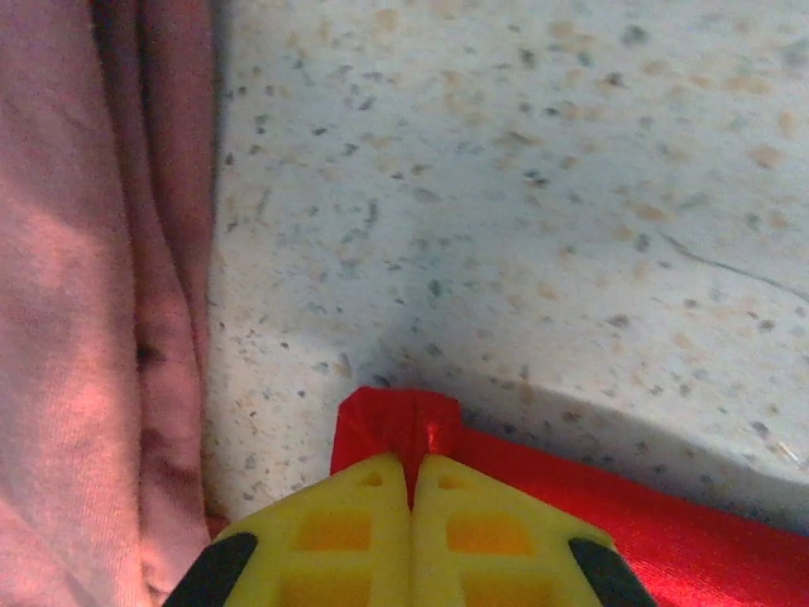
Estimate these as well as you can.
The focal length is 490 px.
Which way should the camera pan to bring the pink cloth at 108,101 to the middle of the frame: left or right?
Left
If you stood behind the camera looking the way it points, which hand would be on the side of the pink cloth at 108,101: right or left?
Left
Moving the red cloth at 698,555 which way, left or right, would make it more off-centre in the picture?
Right
